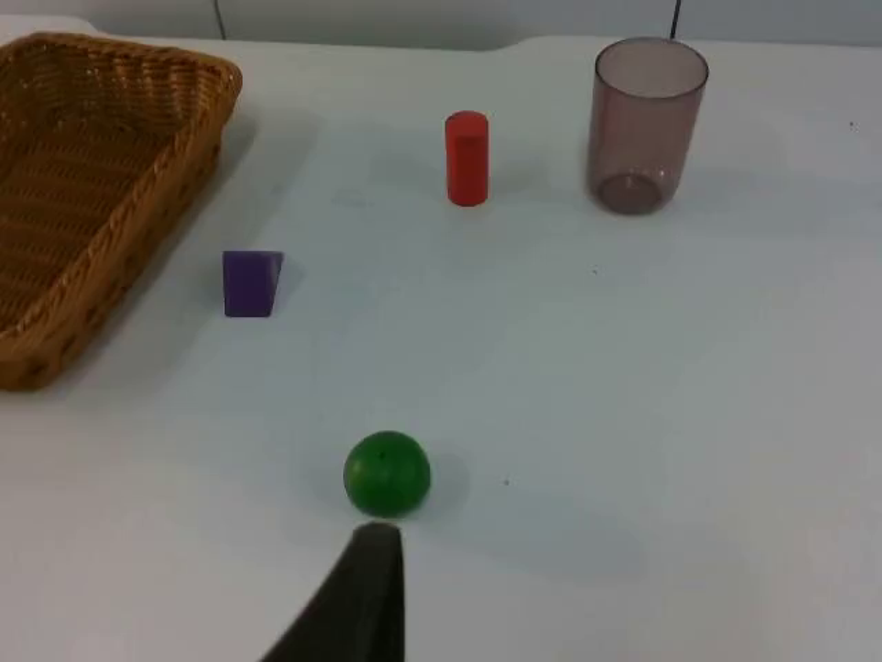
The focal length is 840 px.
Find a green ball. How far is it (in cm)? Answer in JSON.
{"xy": [387, 473], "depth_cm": 41.3}
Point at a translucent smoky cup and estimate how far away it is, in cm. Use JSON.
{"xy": [647, 124], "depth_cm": 52.1}
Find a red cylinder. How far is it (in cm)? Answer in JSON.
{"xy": [467, 157], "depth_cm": 55.9}
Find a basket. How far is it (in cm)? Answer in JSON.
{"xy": [97, 193], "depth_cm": 60.1}
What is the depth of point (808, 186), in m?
0.585
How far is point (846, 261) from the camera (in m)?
0.539
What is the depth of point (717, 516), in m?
0.430
